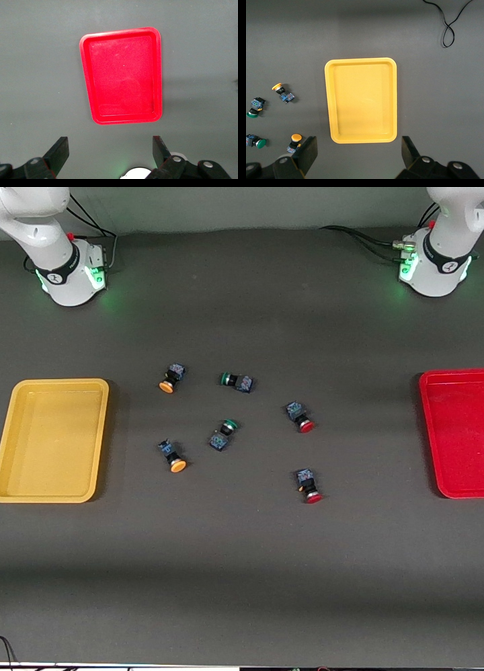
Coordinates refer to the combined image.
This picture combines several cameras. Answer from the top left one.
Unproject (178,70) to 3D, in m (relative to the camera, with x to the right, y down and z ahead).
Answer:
(0.204, -0.072, 0.505)

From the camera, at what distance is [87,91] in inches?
21.70

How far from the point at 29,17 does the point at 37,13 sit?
0.034 meters

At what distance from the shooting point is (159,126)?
1.897ft

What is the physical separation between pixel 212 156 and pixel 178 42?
1.629 feet

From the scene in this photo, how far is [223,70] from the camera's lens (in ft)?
1.623

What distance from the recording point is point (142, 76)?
51.8 centimetres

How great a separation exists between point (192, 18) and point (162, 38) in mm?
108

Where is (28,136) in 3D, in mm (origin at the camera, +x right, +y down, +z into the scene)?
(-409, 203, 637)

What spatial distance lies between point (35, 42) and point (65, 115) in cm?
29.0

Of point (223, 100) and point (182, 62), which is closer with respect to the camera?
point (182, 62)

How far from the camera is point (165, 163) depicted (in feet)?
0.337

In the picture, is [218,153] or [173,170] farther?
[218,153]

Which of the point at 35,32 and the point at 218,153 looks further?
the point at 218,153

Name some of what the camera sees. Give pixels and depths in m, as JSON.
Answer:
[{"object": "red tray", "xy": [122, 74], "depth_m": 0.521}]

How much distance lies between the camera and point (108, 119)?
0.567m

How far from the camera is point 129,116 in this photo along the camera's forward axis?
564 mm

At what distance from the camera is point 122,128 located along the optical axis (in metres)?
0.591
